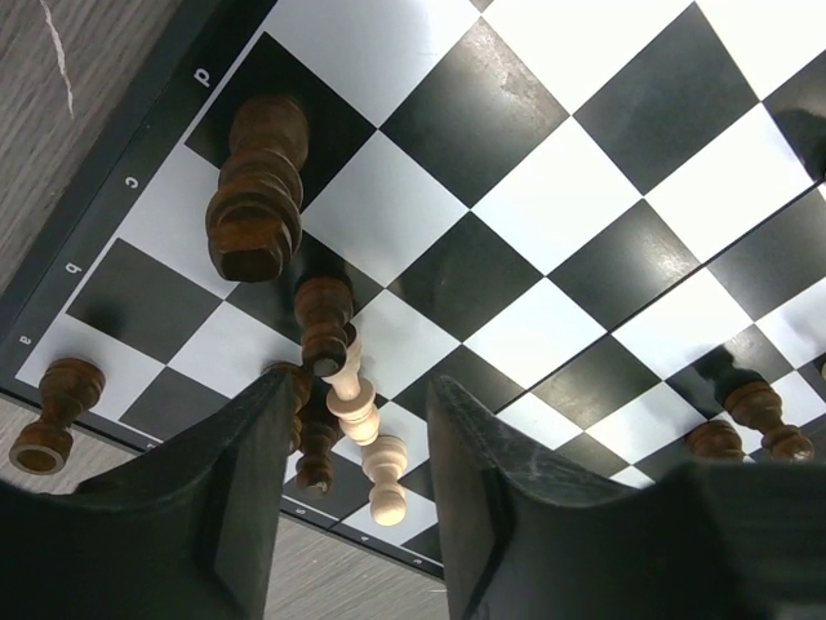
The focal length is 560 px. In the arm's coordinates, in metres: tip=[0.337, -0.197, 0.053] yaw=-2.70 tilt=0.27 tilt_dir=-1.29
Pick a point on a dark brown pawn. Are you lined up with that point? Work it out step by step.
Dark brown pawn: pixel (71, 384)
Spot straight below the gripper: (353, 360)
Offset right in the picture ≈ -0.081 m
Offset up in the picture ≈ -0.008 m
Picture right, in the arm's axes = (cos(yaw), sin(yaw)) = (cos(-2.70), sin(-2.70)) = (-0.904, -0.427)
Picture up, in the arm's axes = (-sin(yaw), cos(yaw)) = (0.427, -0.904)
Move = offset right × picture right + offset up × picture up = -0.081 × (-0.904, -0.427) + (-0.008) × (0.427, -0.904) = (0.070, 0.042) m
Target = tip + move = (0.337, -0.197) + (0.070, 0.042) = (0.407, -0.155) m
Length of the move = √(0.070² + 0.042²) = 0.082 m
Lined up (within 0.02 m)? 0.082 ≥ 0.02, so no
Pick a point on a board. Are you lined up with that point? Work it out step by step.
Board: pixel (577, 225)
Spot straight below the gripper: (353, 360)
Offset right in the picture ≈ 0.060 m
Offset up in the picture ≈ 0.036 m
Picture right, in the arm's axes = (cos(yaw), sin(yaw)) = (cos(-2.70), sin(-2.70)) = (-0.904, -0.427)
Picture up, in the arm's axes = (-sin(yaw), cos(yaw)) = (0.427, -0.904)
Move = offset right × picture right + offset up × picture up = 0.060 × (-0.904, -0.427) + 0.036 × (0.427, -0.904) = (-0.039, -0.058) m
Target = tip + move = (0.337, -0.197) + (-0.039, -0.058) = (0.298, -0.255) m
Length of the move = √((-0.039)² + (-0.058)²) = 0.070 m
Lined up (within 0.02 m)? 0.070 ≥ 0.02, so no
